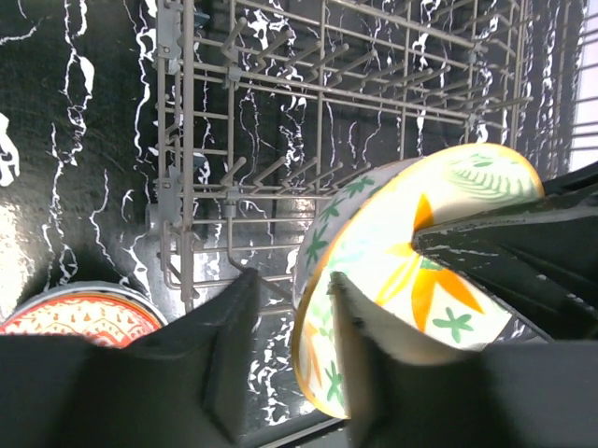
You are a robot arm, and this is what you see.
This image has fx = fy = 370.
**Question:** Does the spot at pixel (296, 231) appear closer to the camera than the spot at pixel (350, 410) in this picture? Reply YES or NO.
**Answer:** NO

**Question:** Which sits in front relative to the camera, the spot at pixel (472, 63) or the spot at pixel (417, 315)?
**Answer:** The spot at pixel (417, 315)

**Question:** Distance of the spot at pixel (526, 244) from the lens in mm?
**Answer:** 144mm

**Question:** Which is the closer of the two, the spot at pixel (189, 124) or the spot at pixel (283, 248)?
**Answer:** The spot at pixel (189, 124)

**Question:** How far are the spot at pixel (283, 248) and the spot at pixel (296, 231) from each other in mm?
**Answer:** 23mm

